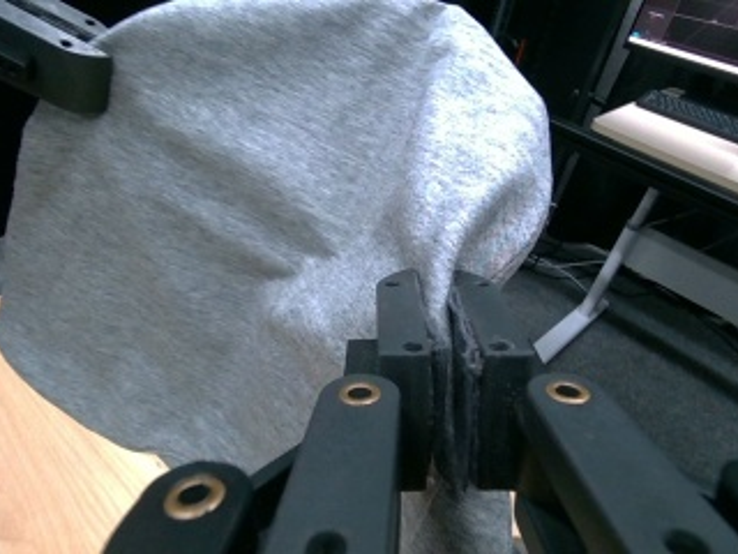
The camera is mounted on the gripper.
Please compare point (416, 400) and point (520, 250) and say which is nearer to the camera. Point (416, 400)
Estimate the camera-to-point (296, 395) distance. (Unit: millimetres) Around 162 mm
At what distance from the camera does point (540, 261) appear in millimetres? Around 1894 mm
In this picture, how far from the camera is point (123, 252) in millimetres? Around 193 mm
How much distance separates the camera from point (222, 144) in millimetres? Around 169 mm
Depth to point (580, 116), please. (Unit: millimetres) Around 1361 mm
